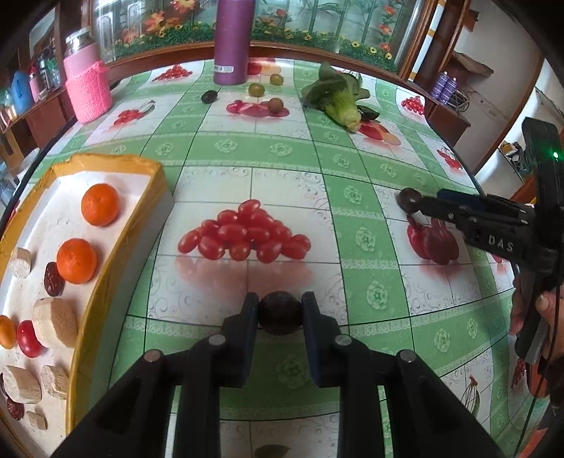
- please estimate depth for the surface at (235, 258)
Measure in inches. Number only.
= 5.8
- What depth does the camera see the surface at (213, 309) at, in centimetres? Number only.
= 12.8
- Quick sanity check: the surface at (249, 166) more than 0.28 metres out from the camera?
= No.
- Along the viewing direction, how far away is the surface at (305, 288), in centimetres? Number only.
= 14.4
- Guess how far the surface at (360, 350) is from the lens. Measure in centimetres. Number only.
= 6.6
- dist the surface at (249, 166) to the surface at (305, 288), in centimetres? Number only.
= 12.3
